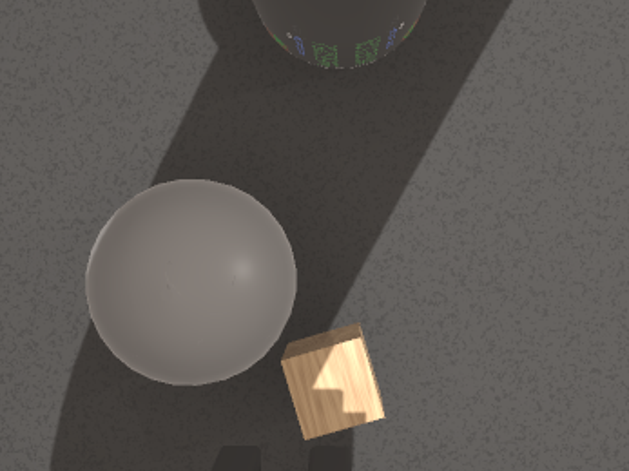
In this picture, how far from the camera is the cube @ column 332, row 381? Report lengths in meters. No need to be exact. Roughly 0.22 m.
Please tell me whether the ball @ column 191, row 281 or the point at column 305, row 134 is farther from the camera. My answer is the point at column 305, row 134.
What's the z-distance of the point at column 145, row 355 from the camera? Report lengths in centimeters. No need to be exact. 19 cm or so.
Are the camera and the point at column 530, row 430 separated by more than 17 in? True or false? False.
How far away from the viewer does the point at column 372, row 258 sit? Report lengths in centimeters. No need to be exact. Estimated at 25 cm.
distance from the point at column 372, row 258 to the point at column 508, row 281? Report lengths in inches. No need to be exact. It's about 2 in.
